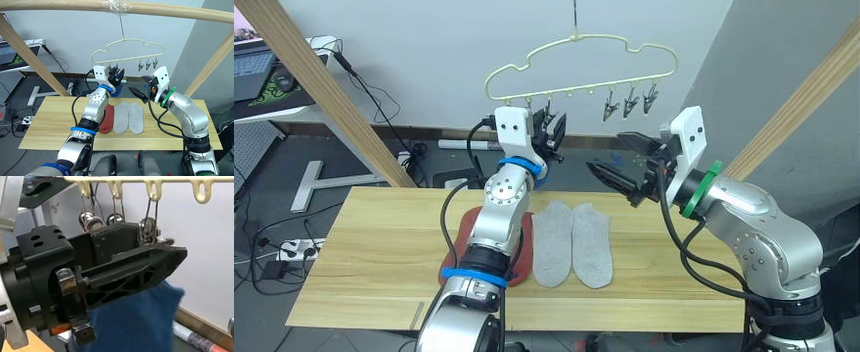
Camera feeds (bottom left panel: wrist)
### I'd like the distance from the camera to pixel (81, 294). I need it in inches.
7.4

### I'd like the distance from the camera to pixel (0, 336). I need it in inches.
3.8

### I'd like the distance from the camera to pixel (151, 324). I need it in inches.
11.8

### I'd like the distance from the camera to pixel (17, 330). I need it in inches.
7.3

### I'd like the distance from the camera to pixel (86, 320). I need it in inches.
7.5

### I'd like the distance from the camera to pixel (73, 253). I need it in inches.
7.5

